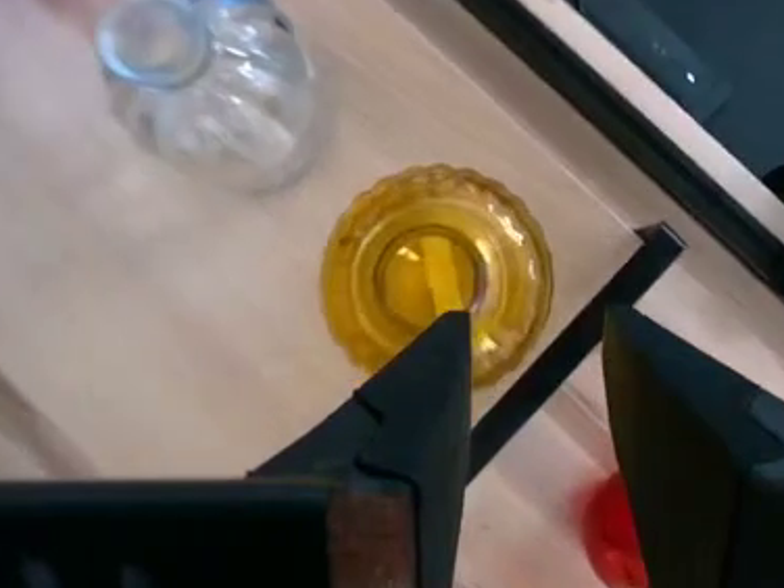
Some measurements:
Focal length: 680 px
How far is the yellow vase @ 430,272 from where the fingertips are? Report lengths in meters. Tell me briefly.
My estimate: 0.063 m.
